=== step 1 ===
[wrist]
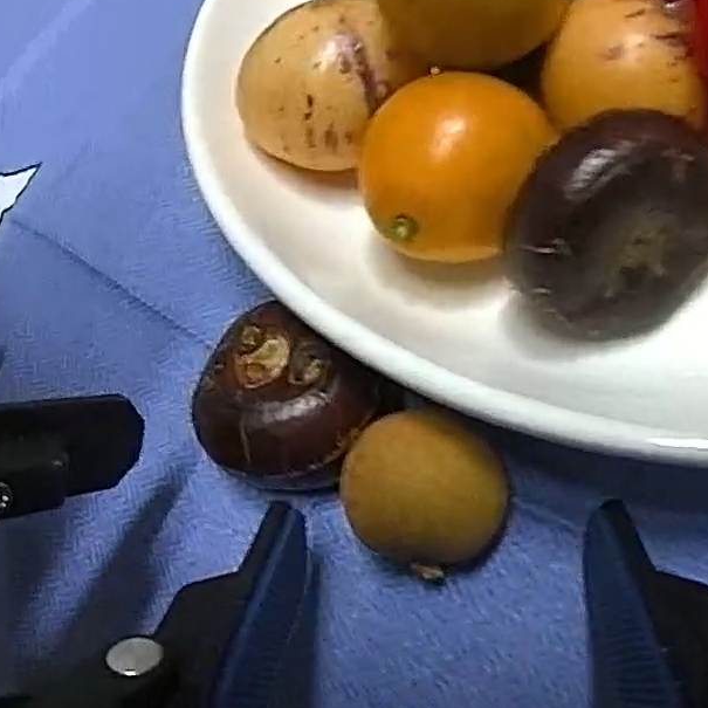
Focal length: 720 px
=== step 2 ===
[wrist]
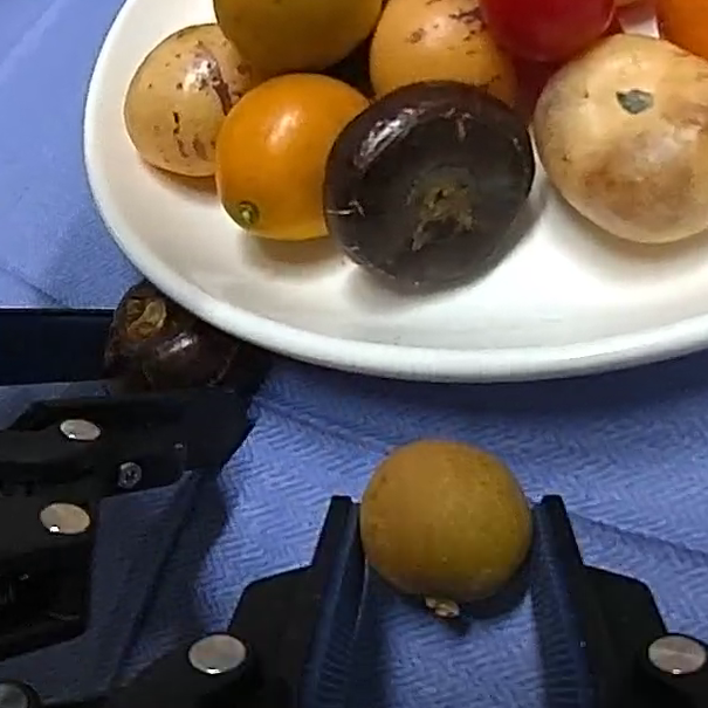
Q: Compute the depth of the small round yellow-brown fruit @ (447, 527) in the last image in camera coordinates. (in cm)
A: Approximately 10.7 cm.
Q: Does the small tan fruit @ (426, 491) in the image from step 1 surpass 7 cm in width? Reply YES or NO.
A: NO.
